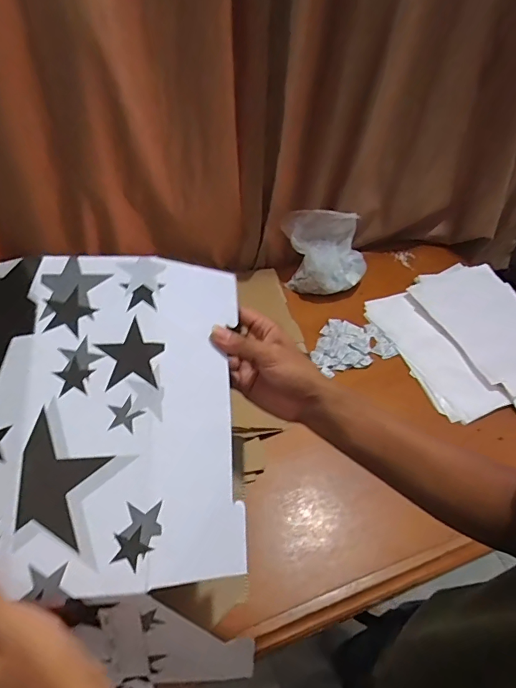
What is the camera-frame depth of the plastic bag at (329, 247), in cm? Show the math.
Edges: (323, 210), (323, 295)
Actual span parallel to the image plane ≈ 20.9 cm
Span in the image = 295 - 210 = 85 px
Focal length ≈ 440 px
Distance from the camera = focal length × actual span / span in the image = 440 × 20.9 / 85 = 108.2 cm
